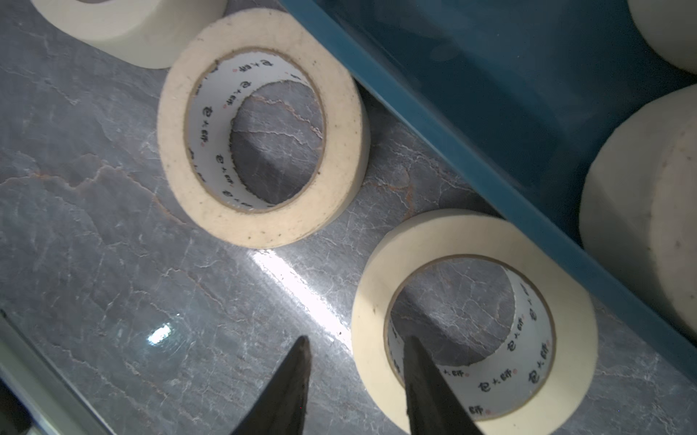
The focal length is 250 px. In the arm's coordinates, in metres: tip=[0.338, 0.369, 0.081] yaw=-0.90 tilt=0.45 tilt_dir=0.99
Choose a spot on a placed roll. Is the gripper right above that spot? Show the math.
Placed roll: pixel (521, 390)
Spot straight below the gripper: (365, 312)
Gap right in the picture ≈ 0.079 m
Gap up in the picture ≈ -0.034 m
Picture right, in the arm's axes = (cos(yaw), sin(yaw)) = (cos(-0.90), sin(-0.90)) = (0.622, -0.783)
Picture up, in the arm's axes = (-sin(yaw), cos(yaw)) = (0.783, 0.622)
Move = gap right × picture right + gap up × picture up = 0.079 × (0.622, -0.783) + (-0.034) × (0.783, 0.622) = (0.023, -0.083) m
New position = tip + move = (0.338, 0.369) + (0.023, -0.083) = (0.361, 0.286) m
Length of the move = √(0.023² + (-0.083)²) = 0.086 m
Lined up (within 0.02 m)? 0.086 ≥ 0.02, so no
